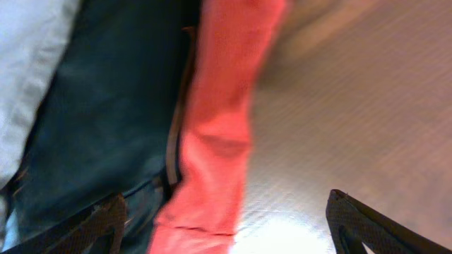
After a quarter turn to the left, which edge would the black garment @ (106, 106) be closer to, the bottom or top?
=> bottom
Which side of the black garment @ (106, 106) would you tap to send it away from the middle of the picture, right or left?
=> right
